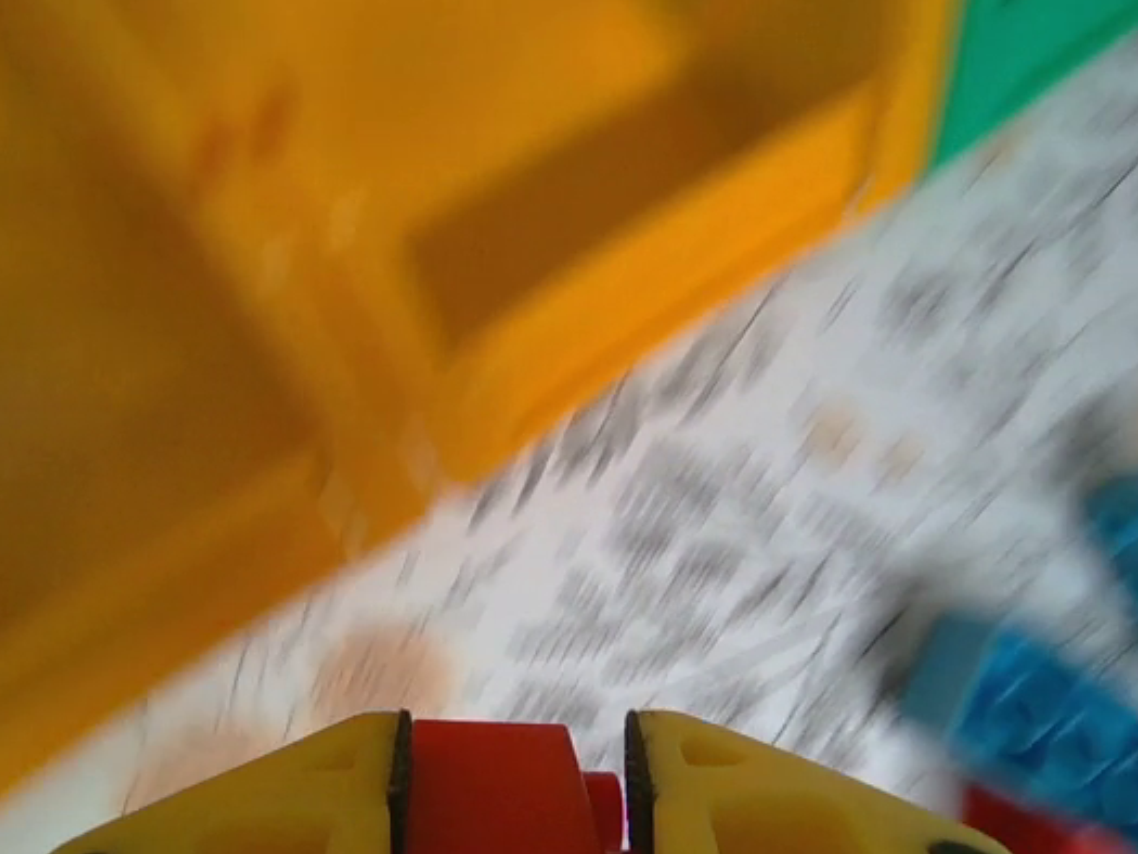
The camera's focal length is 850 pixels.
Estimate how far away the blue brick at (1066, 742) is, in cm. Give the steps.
Real span: about 3.0 cm
Edges: (1031, 802), (1101, 685)
Apparent span = sqrt((1101 - 1031)^2 + (802 - 685)^2) = 136 px
Distance from the camera = focal length * real span / apparent span = 850 * 3.0 / 136 = 18.8 cm
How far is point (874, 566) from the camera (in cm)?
19.9
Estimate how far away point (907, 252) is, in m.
0.207
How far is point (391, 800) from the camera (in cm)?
7.3
